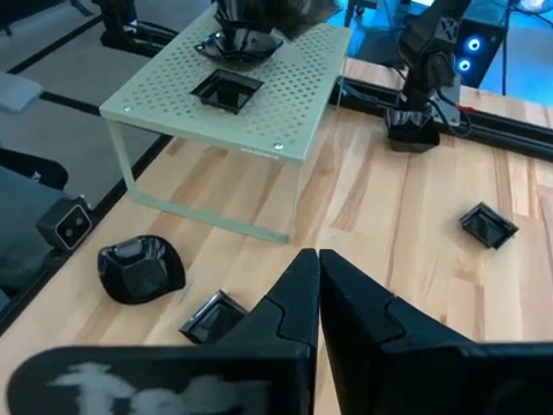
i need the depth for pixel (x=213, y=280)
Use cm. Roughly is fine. That's 45 cm.
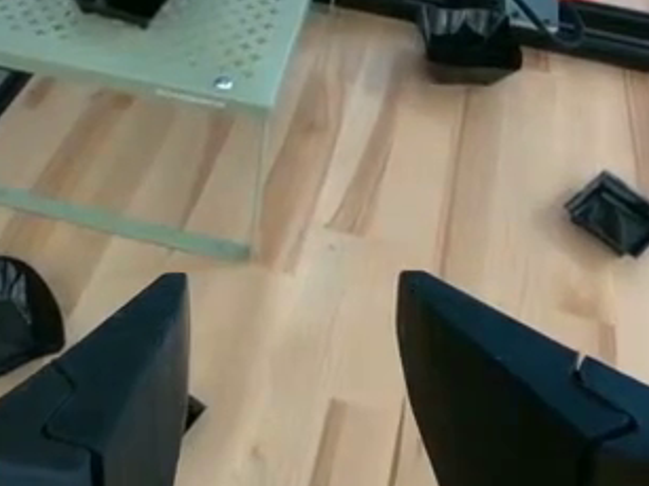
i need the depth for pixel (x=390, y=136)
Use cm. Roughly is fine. That's 58 cm.
